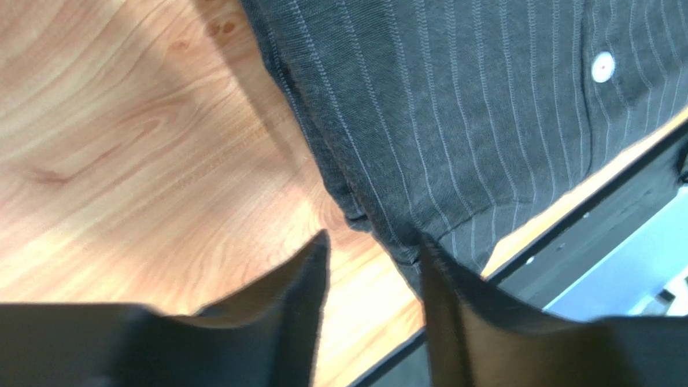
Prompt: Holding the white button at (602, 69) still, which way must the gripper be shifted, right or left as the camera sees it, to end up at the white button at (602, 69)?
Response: right

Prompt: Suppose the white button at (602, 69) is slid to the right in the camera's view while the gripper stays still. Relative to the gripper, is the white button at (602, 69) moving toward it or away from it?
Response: away from it

